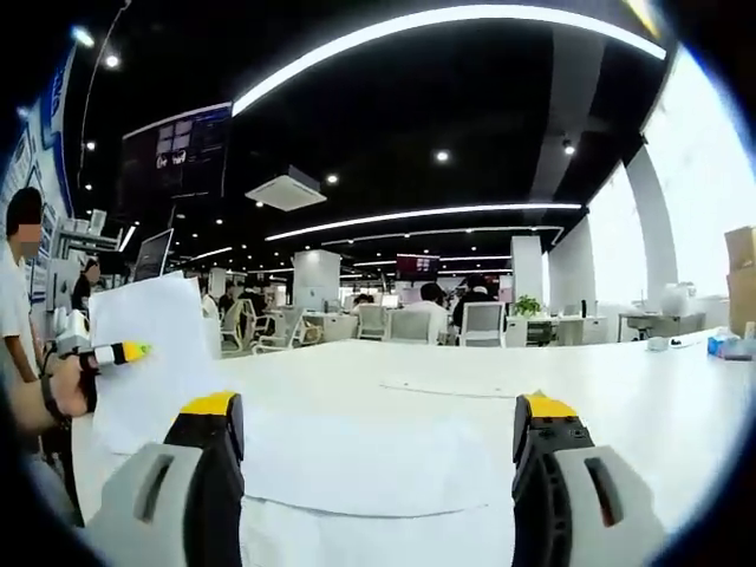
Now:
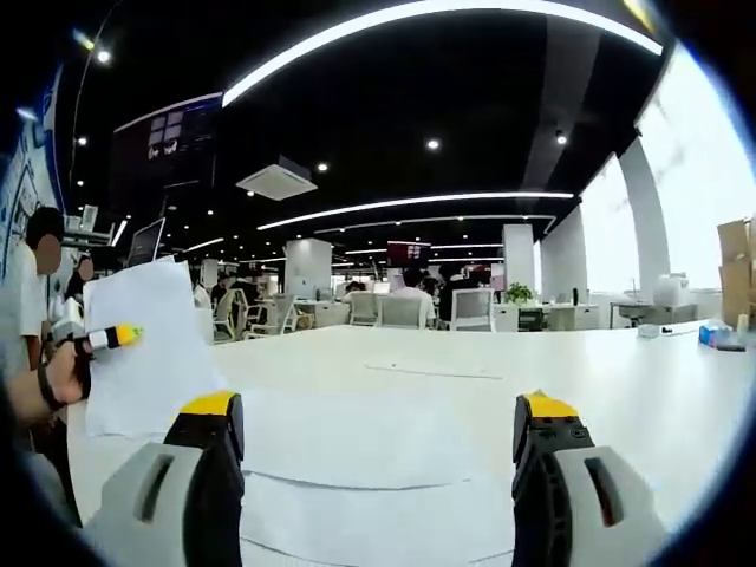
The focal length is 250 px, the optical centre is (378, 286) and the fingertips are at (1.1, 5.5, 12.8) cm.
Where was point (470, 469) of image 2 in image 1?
[486, 496]
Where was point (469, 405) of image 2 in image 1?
[482, 426]
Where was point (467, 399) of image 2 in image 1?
[479, 420]
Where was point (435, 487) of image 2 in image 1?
[449, 513]
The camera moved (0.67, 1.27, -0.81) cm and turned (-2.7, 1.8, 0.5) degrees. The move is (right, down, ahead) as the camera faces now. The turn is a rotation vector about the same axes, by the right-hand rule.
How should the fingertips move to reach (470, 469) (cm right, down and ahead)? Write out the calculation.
Same point in image 1: (486, 496)
Lens distortion: too large to triangulate
Depth by eye ≈ 17.0 cm
Right of the camera ≈ 8.4 cm
Down from the camera ≈ 16.6 cm
From the fingertips = (right, down, depth) - fingertips = (8.4, 16.6, 17.0) - (1.1, 5.5, 12.8) = (7.3, 11.1, 4.2) cm
Between the fingers? no
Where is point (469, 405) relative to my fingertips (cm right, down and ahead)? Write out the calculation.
Same point in image 1: (482, 426)
Lens distortion: too large to triangulate
Depth by eye ≈ 31.3 cm
Right of the camera ≈ 13.1 cm
Down from the camera ≈ 17.2 cm
From the fingertips = (right, down, depth) - fingertips = (13.1, 17.2, 31.3) - (1.1, 5.5, 12.8) = (12.0, 11.7, 18.5) cm
Between the fingers? no
